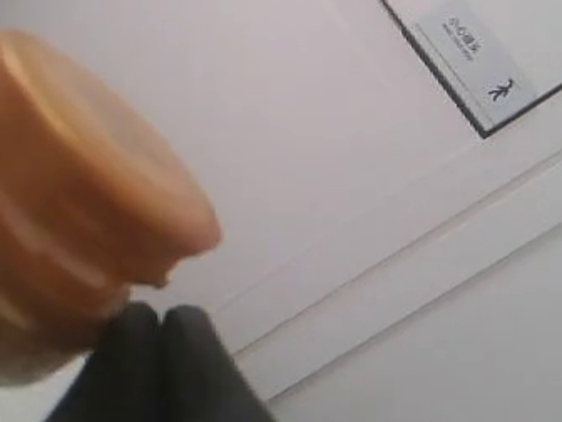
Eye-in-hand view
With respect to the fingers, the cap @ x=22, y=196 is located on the left.
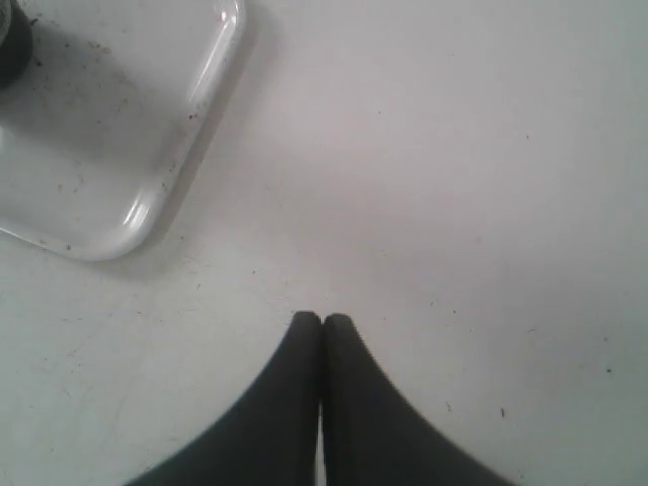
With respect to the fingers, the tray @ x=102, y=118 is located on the left.
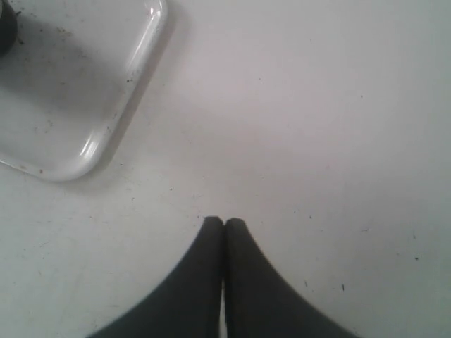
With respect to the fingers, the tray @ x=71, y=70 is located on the left.
